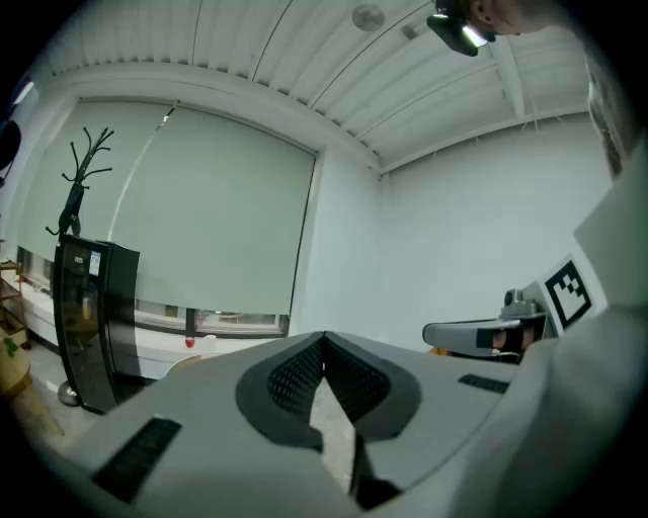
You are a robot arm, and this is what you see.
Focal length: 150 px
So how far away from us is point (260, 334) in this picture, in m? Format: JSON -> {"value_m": 1.38}
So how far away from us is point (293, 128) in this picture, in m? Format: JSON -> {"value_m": 1.41}
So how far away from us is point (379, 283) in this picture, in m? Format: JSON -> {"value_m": 1.92}
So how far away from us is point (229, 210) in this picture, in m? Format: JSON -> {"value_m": 1.19}
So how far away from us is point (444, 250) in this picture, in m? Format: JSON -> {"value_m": 1.34}
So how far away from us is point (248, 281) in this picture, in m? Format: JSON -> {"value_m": 1.27}
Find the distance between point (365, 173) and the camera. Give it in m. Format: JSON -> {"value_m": 1.92}
